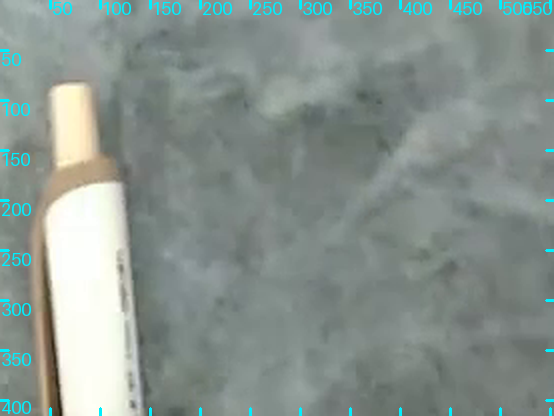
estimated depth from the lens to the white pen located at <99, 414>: 11 cm.
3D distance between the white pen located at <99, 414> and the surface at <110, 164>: 3 cm.
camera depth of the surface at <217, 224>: 12 cm.
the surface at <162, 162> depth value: 12 cm.
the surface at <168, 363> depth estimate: 12 cm.
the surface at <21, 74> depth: 12 cm.
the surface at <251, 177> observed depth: 13 cm.
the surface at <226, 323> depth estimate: 12 cm.
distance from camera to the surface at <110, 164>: 12 cm.
